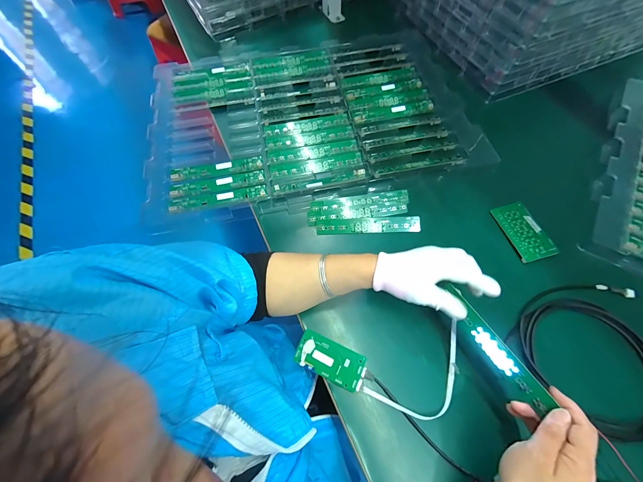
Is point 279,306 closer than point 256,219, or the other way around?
point 279,306

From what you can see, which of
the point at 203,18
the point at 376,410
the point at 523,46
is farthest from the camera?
the point at 203,18

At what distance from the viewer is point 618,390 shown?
1.204 feet

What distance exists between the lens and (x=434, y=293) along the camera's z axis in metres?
0.355

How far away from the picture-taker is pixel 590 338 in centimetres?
40.0

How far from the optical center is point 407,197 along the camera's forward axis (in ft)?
1.676

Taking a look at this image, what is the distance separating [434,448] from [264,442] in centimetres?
23.9

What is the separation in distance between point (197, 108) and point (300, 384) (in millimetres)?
597

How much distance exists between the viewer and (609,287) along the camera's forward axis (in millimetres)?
429

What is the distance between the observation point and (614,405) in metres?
0.360

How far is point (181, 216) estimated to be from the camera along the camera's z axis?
0.503 meters

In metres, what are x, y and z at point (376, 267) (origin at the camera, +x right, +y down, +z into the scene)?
(0.074, 0.035, 0.375)

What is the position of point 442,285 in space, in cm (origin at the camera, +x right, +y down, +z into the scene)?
(15.3, 5.6, 35.5)

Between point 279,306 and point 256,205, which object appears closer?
point 279,306

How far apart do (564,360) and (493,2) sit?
0.653 m

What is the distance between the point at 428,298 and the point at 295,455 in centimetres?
22.9

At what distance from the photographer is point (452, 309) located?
1.124ft

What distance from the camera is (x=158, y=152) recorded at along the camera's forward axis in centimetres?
55.5

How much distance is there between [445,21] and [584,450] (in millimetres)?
807

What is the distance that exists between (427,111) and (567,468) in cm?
59.3

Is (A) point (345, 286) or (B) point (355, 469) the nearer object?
(A) point (345, 286)

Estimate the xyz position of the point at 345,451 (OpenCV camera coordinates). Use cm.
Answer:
(4.1, 34.9, 46.6)

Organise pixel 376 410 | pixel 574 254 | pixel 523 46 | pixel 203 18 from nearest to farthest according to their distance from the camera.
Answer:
pixel 376 410, pixel 574 254, pixel 523 46, pixel 203 18
